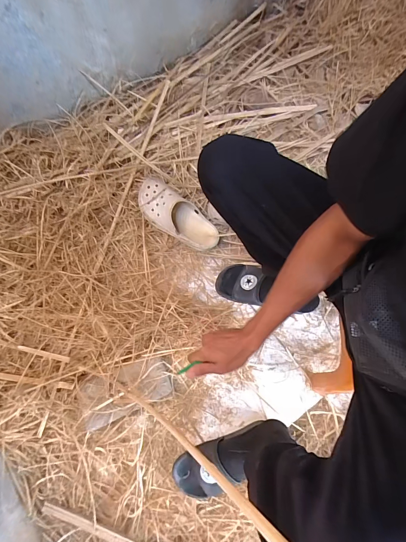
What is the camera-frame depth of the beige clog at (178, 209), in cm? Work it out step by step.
Opposite edges: (139, 188), (216, 246)
Actual size across the view ≈ 26.2 cm
Size in pixels = √((216 - 139)² + (246 - 188)²) = 96 px
Focal length ≈ 280 px
Distance from the camera = focal length × actual size / size in pixels = 280 × 26.2 / 96 = 76.4 cm
